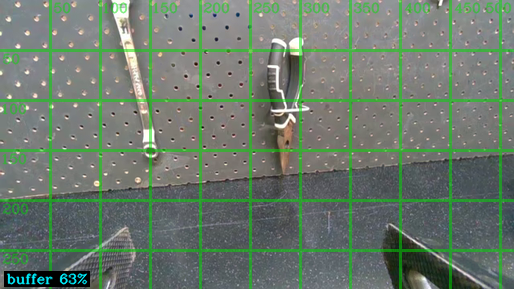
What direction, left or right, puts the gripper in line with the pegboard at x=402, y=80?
right
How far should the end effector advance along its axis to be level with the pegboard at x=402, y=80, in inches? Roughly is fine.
11 in
